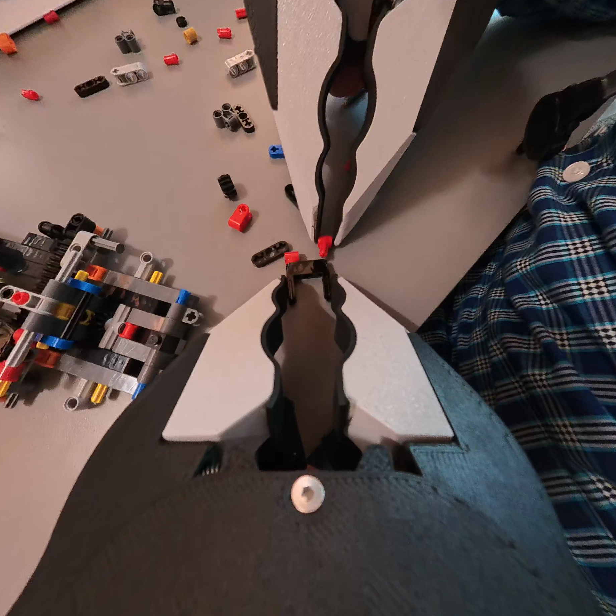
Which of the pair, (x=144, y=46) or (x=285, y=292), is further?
(x=144, y=46)

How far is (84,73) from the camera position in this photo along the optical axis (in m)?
0.206

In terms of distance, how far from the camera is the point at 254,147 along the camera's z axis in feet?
0.601

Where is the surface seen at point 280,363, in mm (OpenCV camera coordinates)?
(-15, 30, 143)

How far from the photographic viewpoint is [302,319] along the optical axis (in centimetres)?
15.0

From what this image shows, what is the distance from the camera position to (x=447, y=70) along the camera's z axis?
0.341ft

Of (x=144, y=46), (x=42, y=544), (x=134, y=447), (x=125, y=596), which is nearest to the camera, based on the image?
(x=125, y=596)

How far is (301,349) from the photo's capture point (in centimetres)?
14.5

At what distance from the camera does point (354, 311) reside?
0.343 feet

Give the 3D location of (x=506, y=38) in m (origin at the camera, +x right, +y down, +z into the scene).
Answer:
(0.153, -0.207, 0.205)

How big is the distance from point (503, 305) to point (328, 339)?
0.097 meters

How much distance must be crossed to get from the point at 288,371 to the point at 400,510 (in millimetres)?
99

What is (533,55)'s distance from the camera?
200 millimetres

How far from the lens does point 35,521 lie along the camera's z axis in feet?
0.411

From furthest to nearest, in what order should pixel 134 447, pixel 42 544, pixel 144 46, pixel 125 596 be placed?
pixel 144 46
pixel 42 544
pixel 134 447
pixel 125 596

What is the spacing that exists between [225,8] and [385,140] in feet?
0.746

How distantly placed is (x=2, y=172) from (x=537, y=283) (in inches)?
12.91

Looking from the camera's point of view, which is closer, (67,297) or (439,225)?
(67,297)

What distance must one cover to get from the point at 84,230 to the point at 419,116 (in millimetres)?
178

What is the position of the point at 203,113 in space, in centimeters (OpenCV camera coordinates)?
(-7.5, -13.9, 19.2)

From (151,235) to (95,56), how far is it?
0.172 m

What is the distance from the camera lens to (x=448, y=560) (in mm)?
41

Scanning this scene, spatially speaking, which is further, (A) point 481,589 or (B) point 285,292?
(B) point 285,292
